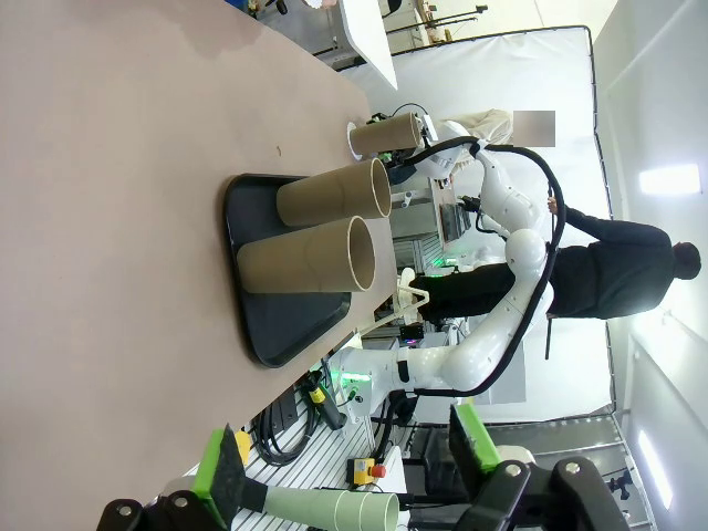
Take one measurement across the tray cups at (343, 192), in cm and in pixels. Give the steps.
Real size: about 16.5 cm
Edge pixels: (276, 202), (389, 186)
Apparent size = sqrt((389 - 276)^2 + (202 - 186)^2) = 114 px
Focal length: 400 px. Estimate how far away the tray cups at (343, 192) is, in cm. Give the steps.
Distance = focal length * real size / apparent size = 400 * 16.5 / 114 = 57.9 cm
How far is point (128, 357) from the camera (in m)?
0.311
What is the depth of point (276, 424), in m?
0.751
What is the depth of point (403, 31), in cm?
336.1
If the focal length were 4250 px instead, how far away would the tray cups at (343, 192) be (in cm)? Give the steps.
Distance = focal length * real size / apparent size = 4250 * 16.5 / 114 = 615.1 cm
